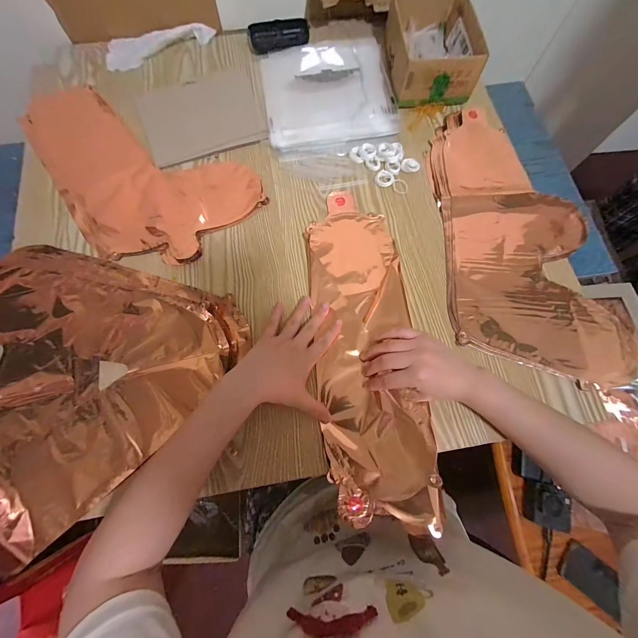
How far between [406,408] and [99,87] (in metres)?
0.753

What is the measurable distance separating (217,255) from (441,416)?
14.85 inches

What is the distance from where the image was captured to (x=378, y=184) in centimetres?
46.3

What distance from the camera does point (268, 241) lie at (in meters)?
0.433

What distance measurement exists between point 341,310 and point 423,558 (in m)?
0.293

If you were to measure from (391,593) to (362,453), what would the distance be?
0.120 m

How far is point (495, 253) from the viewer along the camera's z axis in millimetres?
422

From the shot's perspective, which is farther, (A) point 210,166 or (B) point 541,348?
(A) point 210,166

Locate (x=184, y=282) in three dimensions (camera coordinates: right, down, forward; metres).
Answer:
(-0.194, -0.052, 0.414)

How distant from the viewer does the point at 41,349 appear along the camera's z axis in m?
0.379

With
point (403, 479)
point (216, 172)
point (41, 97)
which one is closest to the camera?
point (403, 479)

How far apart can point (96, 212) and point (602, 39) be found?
1.437 meters

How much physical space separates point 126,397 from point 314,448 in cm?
24.9

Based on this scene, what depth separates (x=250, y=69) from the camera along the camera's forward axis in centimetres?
53.0

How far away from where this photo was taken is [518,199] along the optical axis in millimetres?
440

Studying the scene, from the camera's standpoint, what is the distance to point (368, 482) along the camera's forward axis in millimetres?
325

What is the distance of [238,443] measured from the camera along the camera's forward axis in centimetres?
35.0

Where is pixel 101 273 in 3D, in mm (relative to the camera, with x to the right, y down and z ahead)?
(-317, -66, 418)

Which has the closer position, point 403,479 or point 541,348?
point 403,479

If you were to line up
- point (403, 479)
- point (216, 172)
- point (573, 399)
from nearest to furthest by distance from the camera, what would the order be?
point (403, 479) → point (573, 399) → point (216, 172)

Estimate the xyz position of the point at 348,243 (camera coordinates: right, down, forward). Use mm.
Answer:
(43, -112, 428)

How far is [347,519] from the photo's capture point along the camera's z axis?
316mm
